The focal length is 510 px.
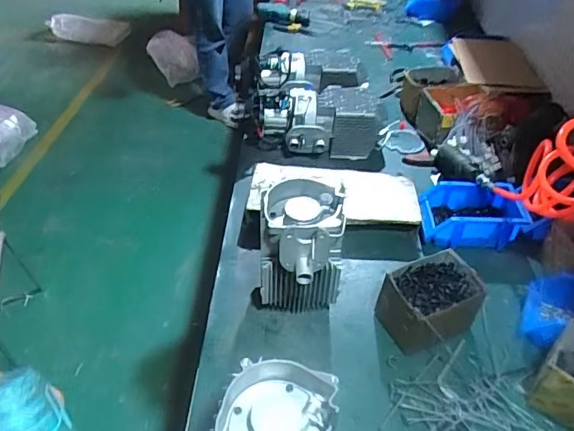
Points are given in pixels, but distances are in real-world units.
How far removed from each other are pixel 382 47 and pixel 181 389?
125.5 centimetres

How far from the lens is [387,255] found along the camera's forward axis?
968 millimetres

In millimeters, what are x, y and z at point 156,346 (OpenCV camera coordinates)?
(-437, 437, 1692)

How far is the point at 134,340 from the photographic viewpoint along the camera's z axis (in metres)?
1.712

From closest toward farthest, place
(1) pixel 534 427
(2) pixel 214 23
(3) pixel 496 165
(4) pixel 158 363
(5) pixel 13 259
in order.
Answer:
(1) pixel 534 427, (3) pixel 496 165, (4) pixel 158 363, (5) pixel 13 259, (2) pixel 214 23

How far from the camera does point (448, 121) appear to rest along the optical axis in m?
1.171

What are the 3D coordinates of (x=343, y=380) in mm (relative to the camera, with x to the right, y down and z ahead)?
(85, 248, 758)

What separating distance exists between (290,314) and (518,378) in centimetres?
36.2

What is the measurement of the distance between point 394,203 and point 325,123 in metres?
0.270

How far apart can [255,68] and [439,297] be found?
754mm

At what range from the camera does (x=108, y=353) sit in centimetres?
169.4

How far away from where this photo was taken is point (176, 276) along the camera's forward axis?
1.905 meters

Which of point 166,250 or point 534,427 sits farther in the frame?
point 166,250

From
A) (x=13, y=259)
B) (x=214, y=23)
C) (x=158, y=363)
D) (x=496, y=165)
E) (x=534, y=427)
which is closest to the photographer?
(x=534, y=427)

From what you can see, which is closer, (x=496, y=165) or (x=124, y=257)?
(x=496, y=165)

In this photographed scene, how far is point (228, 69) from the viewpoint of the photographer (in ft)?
8.041

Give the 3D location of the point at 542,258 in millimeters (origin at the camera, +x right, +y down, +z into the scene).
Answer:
(466, 79, 923)

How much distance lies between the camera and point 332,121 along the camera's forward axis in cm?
114.9

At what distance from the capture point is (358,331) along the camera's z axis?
32.61 inches

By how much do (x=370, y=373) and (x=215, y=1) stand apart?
204.5 centimetres

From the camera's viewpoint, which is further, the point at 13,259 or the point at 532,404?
the point at 13,259

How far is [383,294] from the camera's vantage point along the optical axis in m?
0.838

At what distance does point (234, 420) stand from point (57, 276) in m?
1.515
